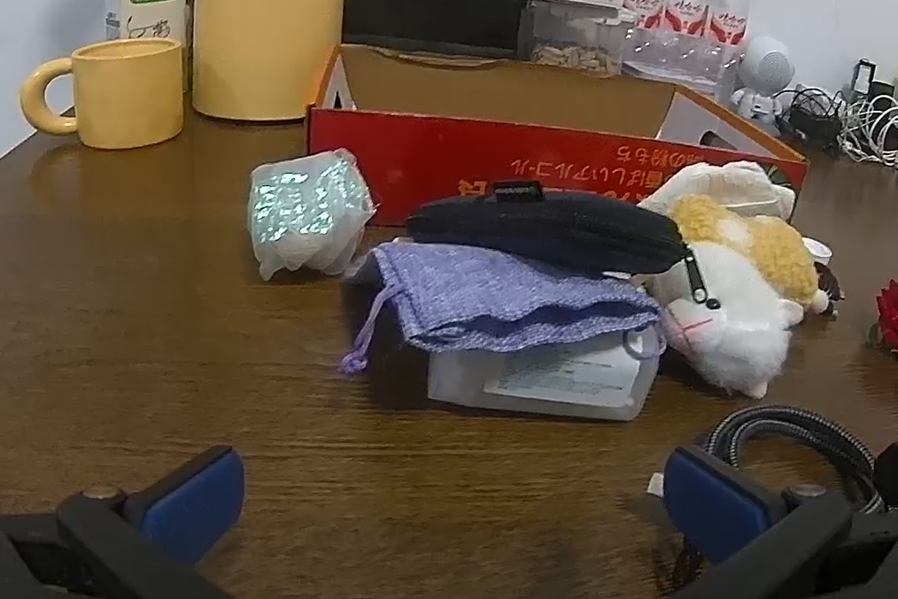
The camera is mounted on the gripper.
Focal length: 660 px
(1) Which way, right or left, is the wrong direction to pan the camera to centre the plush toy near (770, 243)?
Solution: Left.
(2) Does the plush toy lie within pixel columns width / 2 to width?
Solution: Yes.
